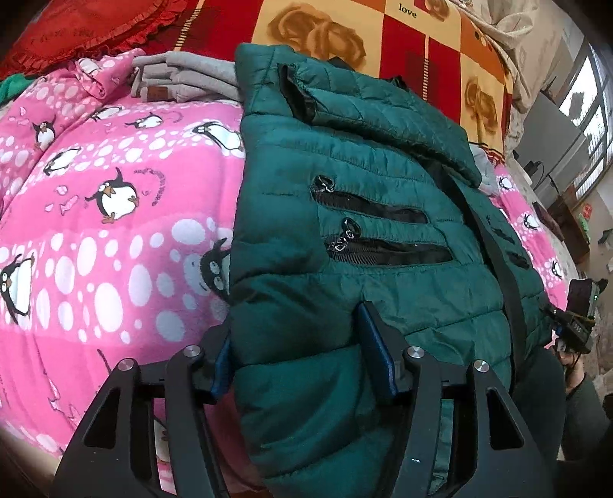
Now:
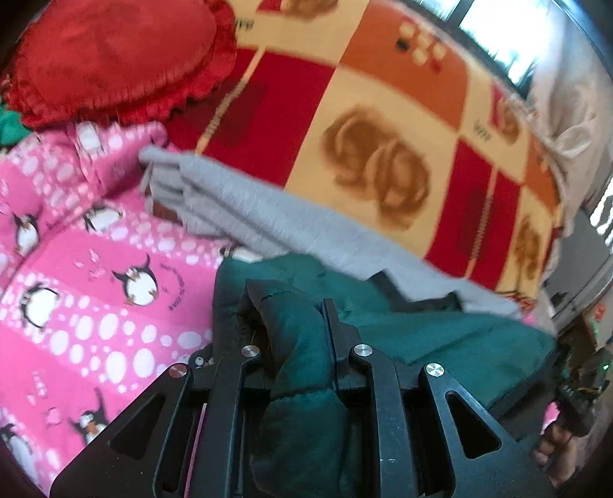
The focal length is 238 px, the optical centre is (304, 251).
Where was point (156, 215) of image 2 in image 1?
[149, 100]
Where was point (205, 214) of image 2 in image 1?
[190, 81]
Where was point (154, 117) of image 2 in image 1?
[135, 44]
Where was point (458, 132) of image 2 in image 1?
[383, 12]
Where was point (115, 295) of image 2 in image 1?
[129, 131]
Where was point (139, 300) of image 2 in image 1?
[149, 126]
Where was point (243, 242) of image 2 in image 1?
[221, 92]
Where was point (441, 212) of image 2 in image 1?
[381, 68]
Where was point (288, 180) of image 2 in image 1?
hidden
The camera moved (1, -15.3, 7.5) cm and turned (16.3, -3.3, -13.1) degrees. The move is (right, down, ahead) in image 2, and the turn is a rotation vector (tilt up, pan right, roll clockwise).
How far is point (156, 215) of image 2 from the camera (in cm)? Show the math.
Match in image 1: (149, 100)
Lens distortion: too large to triangulate
Depth ≈ 24.3 cm
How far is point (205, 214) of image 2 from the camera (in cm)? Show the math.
Match in image 1: (190, 81)
Lens distortion: too large to triangulate
Depth ≈ 23.9 cm
